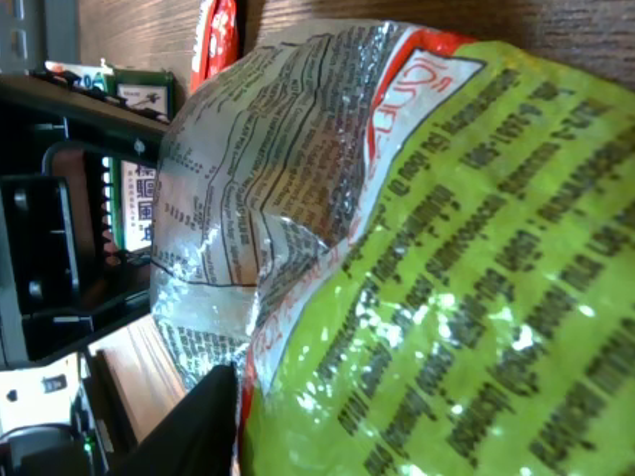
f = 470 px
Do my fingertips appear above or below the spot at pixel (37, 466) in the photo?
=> above
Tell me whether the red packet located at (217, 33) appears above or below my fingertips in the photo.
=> above
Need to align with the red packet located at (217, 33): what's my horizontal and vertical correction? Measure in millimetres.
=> left by 31, up by 61
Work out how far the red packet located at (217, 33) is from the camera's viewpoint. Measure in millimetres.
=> 160
